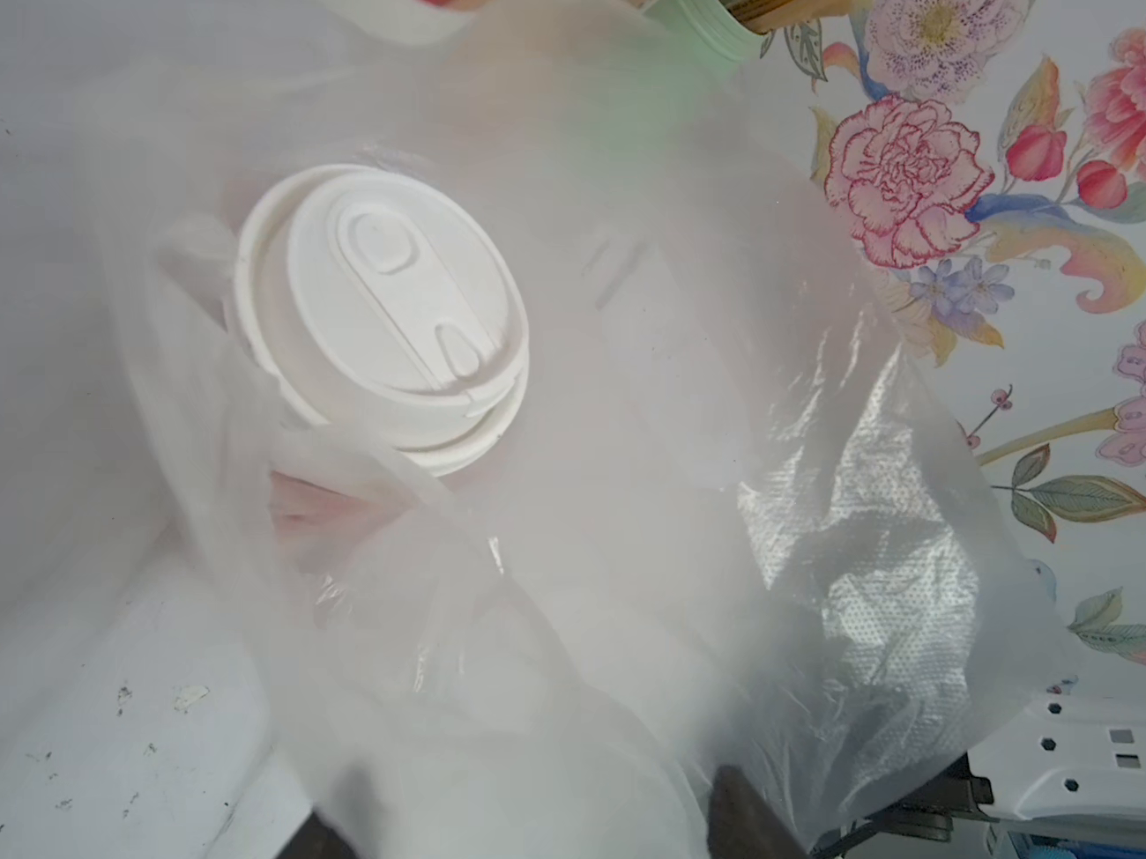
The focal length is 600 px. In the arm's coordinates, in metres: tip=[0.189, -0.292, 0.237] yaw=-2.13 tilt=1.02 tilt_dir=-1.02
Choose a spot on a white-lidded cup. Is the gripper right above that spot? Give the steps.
White-lidded cup: pixel (408, 277)
Going straight down, the gripper lands at: (249, 759)
Error right in the image ≈ -0.014 m (measured parallel to the ground, though from here the point appears right of the landing spot)
Error up in the image ≈ 0.121 m
Image right, in the arm's axes = (cos(yaw), sin(yaw)) = (cos(-2.13), sin(-2.13)) = (-0.531, -0.848)
Image up, in the arm's axes = (-sin(yaw), cos(yaw)) = (0.848, -0.531)
Move = error right * image right + error up * image up = -0.014 * (-0.531, -0.848) + 0.121 * (0.848, -0.531) = (0.110, -0.052) m
Target = tip + move = (0.189, -0.292) + (0.110, -0.052) = (0.299, -0.344) m
Distance to move = sqrt(0.110^2 + (-0.052)^2) = 0.122 m
Lined up (within 0.02 m)? 0.122 >= 0.02, so no
